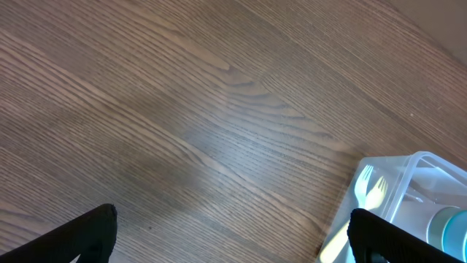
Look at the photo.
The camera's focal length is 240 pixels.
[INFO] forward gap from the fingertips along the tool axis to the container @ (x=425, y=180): 20.3 centimeters.
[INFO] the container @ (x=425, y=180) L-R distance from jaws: Right 27.6 centimeters.
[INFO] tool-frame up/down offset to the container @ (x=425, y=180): Down 13.8 centimeters.
